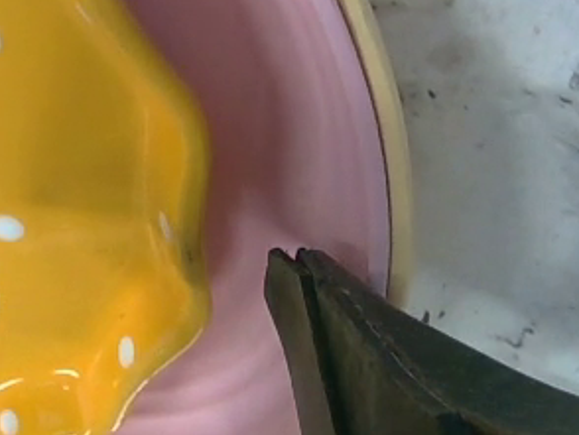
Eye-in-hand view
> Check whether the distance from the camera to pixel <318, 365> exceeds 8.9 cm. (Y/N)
Y
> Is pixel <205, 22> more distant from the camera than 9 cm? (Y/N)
Y
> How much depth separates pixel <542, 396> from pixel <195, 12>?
Compared with pixel <542, 396>, pixel <195, 12> is farther from the lens by 6.3 cm.
